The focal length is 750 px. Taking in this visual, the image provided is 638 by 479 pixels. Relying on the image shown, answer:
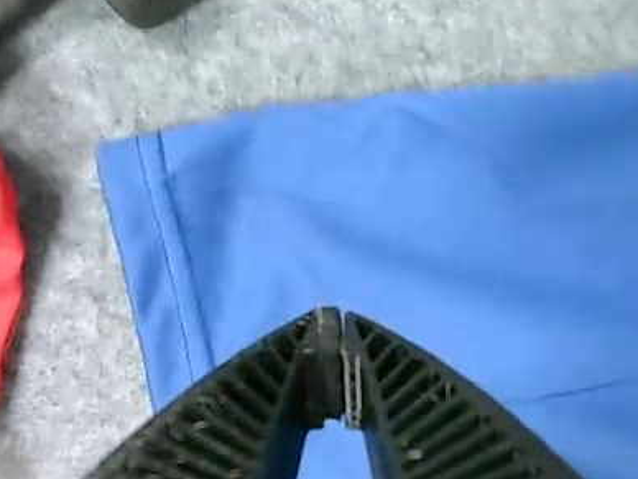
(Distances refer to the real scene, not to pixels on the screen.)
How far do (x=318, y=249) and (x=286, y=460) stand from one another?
117mm

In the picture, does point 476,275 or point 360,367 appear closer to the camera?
point 360,367

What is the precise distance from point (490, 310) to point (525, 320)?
0.011 m

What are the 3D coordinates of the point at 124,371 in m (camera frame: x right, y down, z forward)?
(-0.058, 0.039, 0.229)

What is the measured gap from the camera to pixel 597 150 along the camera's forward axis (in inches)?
8.44

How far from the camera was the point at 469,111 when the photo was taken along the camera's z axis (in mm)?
215

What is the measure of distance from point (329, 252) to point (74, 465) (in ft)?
0.326

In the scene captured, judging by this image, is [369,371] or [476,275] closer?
[369,371]

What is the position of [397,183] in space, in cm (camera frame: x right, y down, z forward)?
(2.3, -1.7, 21.9)

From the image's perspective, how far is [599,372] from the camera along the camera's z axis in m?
0.222

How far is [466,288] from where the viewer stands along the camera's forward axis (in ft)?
0.726

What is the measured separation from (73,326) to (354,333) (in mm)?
131

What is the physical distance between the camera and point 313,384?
12.0 cm

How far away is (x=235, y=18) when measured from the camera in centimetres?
21.6

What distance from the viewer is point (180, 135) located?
0.220 m

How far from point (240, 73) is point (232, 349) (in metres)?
0.082

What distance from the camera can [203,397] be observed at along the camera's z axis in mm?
105

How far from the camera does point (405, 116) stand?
216 mm

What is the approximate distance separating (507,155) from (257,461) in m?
0.147

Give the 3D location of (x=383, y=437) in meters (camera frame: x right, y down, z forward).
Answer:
(0.008, 0.026, 0.098)

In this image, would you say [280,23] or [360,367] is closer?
[360,367]
